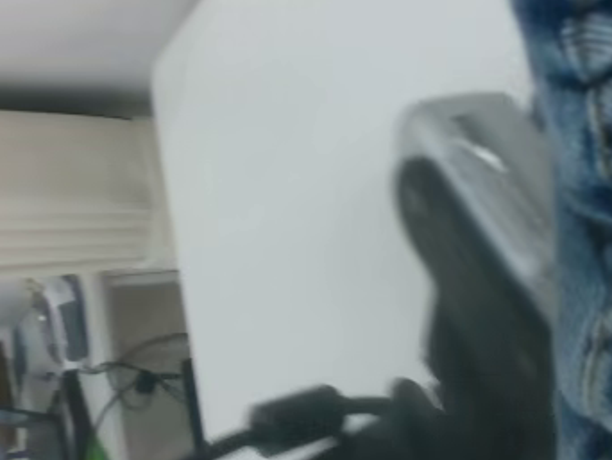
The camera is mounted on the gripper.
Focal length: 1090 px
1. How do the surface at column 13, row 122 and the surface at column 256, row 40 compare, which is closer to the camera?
surface at column 256, row 40
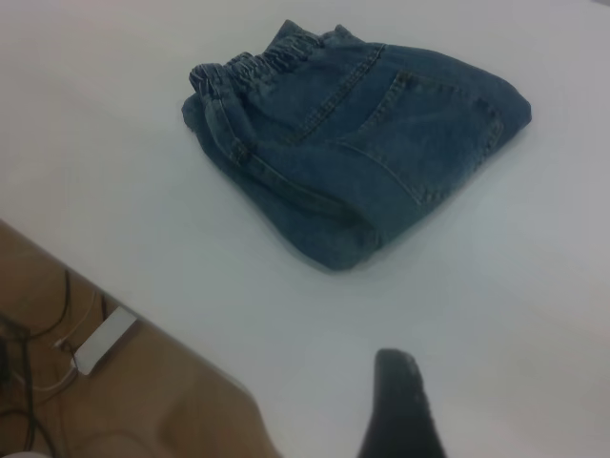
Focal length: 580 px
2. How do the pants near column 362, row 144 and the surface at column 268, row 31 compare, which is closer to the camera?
pants near column 362, row 144
